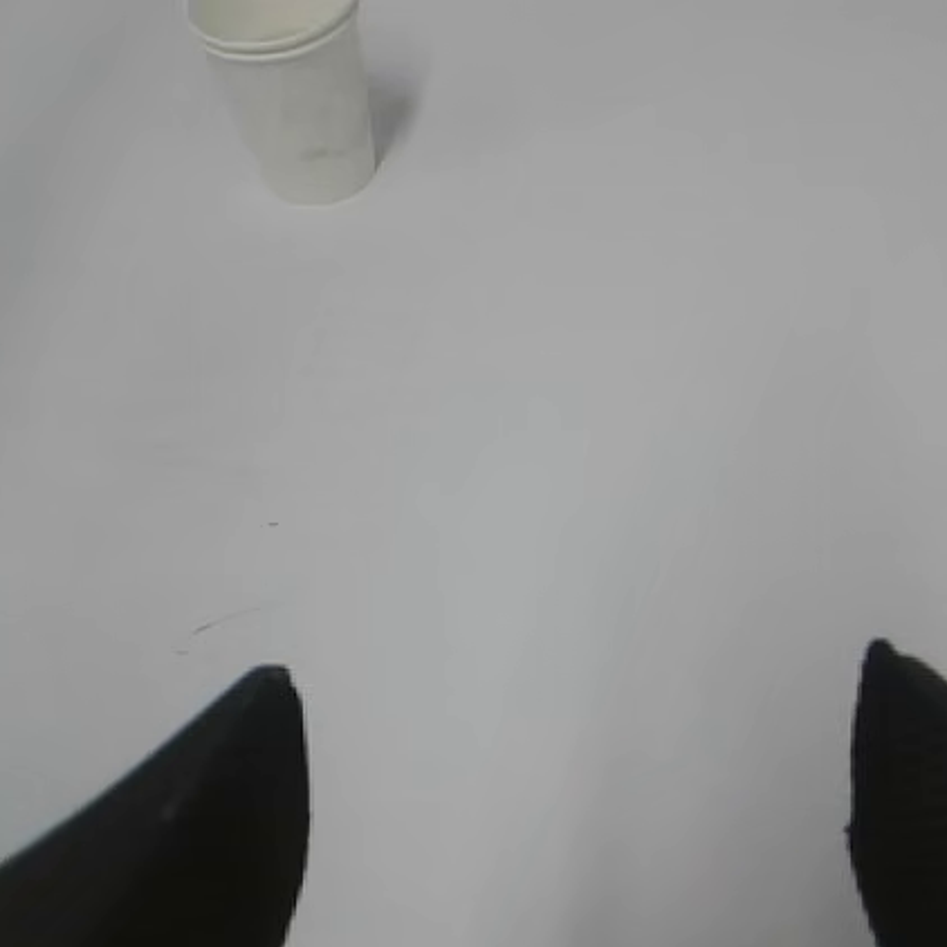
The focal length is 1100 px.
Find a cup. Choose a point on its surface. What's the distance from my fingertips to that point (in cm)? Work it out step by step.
Where the fingertips would meet: at (578, 729), depth ≈ 12.1 cm
Cup: at (286, 57), depth ≈ 44.5 cm
Ahead = object depth − fingertip depth = 44.5 − 12.1 = 32.4 cm
Right of the fingertips ≈ -12.0 cm
Down from the fingertips ≈ -20.2 cm
Total distance = √(ahead² + right² + down²) = √(32.4² + (-12.0)² + (-20.2)²) = 40.0 cm
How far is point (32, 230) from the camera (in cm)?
51.1
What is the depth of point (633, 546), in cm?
39.6
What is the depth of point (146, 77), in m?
0.578
